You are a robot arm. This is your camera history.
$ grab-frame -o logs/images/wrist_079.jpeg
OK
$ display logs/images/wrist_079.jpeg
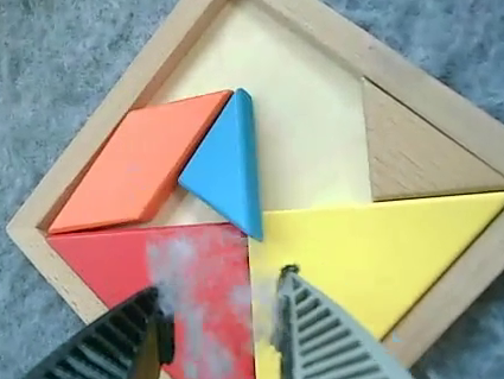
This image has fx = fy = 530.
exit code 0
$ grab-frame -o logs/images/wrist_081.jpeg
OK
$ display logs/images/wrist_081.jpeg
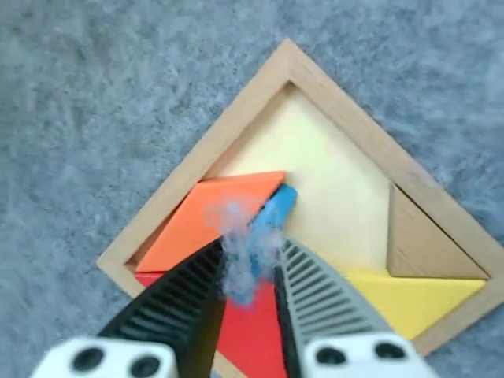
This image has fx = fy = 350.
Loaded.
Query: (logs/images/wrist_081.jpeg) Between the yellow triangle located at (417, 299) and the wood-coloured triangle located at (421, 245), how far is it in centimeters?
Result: 2.1 cm
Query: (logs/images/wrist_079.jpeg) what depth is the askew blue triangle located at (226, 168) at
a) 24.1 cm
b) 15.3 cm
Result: b
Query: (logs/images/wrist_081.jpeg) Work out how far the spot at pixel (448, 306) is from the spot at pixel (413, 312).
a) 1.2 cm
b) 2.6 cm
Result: a
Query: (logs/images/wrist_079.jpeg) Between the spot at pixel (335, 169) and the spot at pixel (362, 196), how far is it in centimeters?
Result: 1.1 cm
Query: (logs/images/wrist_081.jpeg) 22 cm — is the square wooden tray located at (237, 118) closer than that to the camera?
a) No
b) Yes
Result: b
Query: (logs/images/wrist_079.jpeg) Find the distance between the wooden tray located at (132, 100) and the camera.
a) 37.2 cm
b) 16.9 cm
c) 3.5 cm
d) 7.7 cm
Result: b
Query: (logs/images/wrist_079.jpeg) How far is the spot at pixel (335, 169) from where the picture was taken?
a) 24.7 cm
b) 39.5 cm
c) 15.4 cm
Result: c
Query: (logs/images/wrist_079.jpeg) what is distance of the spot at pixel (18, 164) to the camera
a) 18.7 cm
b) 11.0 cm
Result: a
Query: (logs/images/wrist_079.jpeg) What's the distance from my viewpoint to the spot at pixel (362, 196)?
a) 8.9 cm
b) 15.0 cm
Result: b
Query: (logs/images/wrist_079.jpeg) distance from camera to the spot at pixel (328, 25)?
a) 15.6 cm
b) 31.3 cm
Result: a
